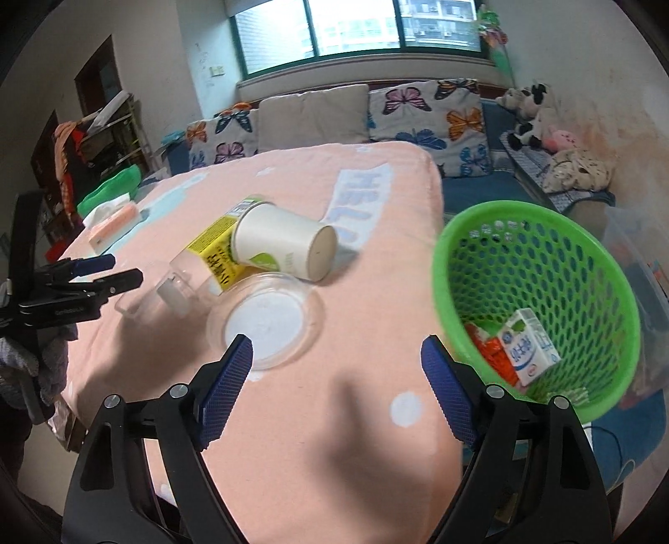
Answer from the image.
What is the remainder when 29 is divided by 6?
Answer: 5
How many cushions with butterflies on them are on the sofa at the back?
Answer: There are two butterfly cushions.
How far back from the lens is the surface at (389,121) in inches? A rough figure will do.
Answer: 40 inches.
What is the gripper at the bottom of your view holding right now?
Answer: Nothing
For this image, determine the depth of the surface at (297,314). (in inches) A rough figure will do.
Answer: 9 inches.
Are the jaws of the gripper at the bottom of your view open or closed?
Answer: The jaws are open.
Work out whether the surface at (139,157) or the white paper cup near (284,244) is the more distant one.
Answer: The surface at (139,157).
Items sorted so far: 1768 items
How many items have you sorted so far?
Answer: 1768 items
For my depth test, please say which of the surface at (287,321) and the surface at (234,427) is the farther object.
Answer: The surface at (287,321).
